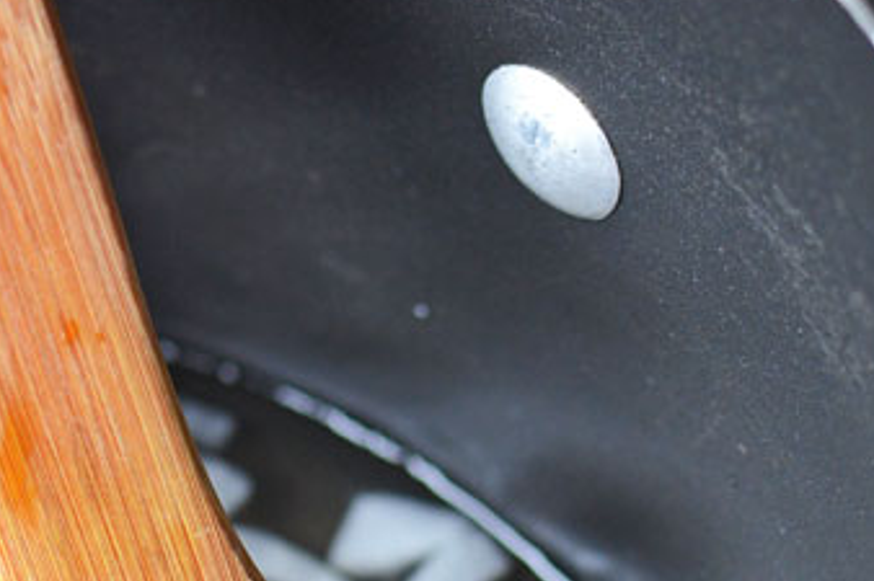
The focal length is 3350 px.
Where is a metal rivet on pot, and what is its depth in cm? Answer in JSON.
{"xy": [552, 140], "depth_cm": 34.3}
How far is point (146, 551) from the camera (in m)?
0.32
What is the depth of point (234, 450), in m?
0.40
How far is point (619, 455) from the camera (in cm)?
37.1
